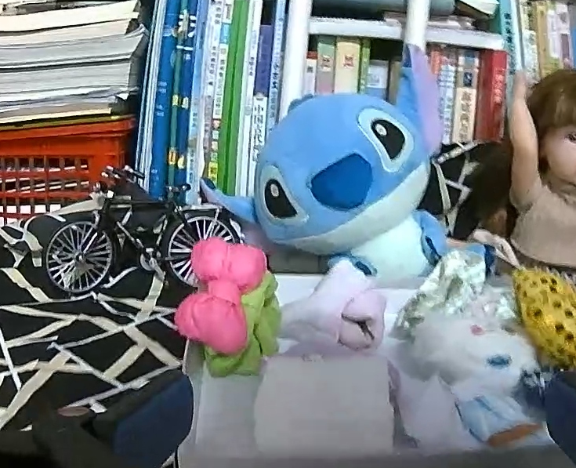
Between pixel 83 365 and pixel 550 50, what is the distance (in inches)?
22.70

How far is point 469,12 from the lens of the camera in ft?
1.824

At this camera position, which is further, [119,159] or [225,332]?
[119,159]

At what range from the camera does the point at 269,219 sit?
0.475 meters

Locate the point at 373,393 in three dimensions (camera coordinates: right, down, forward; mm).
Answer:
(39, 76, 269)

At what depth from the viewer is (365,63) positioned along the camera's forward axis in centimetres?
56.7

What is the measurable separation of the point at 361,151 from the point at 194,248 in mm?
153

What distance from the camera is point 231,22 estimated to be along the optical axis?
53.2 cm

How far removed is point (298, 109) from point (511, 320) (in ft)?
0.774

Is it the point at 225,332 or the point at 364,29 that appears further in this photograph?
the point at 364,29

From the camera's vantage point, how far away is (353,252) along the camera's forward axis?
48.0 cm

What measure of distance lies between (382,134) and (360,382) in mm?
230

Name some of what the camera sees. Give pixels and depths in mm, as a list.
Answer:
- gold sequin bow [574,326]: 318 mm
- green scrunchie [261,319]: 361 mm
- white plush bunny [472,349]: 332 mm
- pale pink cloth [345,309]: 390 mm
- blue Stitch plush [338,179]: 434 mm
- model bicycle [126,243]: 513 mm

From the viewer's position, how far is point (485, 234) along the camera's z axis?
54.7 centimetres

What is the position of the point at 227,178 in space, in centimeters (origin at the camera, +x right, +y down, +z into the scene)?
(-5.9, -5.4, 56.6)

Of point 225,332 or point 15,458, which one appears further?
point 225,332

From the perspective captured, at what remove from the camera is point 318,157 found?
0.435 meters

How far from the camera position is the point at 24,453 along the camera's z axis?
81 millimetres
